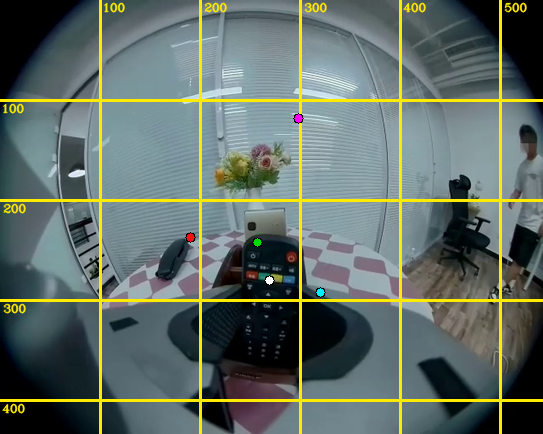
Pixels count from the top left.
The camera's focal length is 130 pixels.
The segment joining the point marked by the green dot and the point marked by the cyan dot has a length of 6.2 cm.
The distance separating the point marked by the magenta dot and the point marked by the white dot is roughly 74.2 cm.
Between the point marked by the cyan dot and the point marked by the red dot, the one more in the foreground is the point marked by the cyan dot.
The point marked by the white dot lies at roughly 9.9 cm from the camera.
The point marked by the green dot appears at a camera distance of 10.1 cm.
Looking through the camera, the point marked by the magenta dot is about 54.5 cm away.
